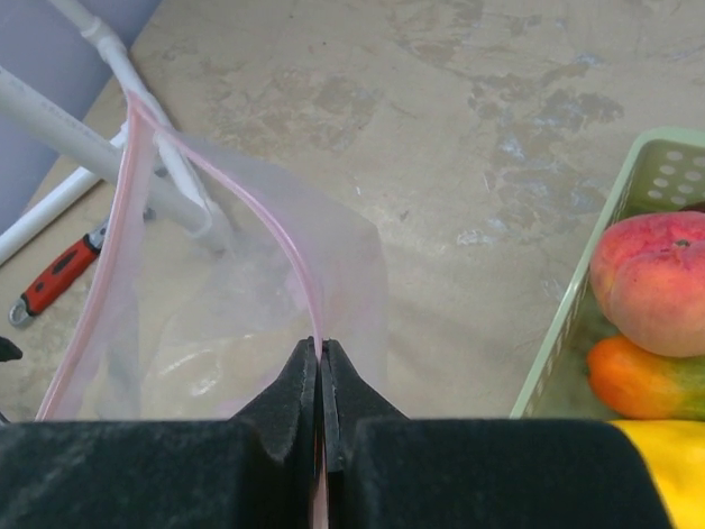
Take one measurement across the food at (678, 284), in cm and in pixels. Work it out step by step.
Real size ~ 7.8 cm
Edges: (673, 212), (683, 356)
Size in pixels = sqrt((683 - 673)**2 + (356 - 212)**2) = 144 px
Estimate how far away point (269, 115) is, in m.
0.529
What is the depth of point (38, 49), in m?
0.601
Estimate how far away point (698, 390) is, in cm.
26.7
